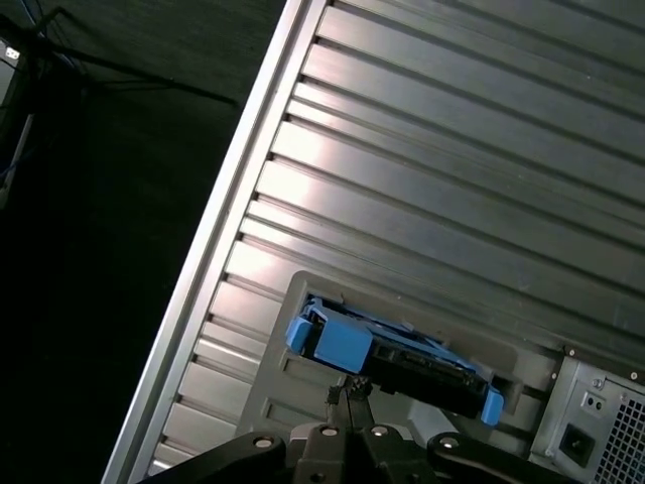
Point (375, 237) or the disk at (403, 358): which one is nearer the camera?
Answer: the disk at (403, 358)
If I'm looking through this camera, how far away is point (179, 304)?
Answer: 361 mm
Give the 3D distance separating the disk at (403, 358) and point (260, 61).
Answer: 1155 mm
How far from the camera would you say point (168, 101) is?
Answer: 1166 mm
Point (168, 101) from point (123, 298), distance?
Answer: 593 mm
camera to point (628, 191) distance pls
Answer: 366 mm
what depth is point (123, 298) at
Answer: 1150 mm
